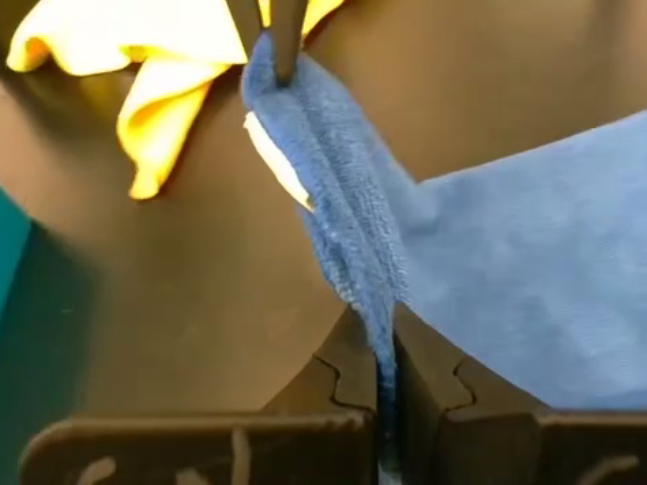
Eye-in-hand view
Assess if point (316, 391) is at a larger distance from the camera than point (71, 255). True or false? False.
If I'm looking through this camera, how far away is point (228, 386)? 21.0 cm.
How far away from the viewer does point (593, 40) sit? 27.0 cm.
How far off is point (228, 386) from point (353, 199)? 12.9 cm.
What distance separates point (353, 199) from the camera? 12.5 cm.
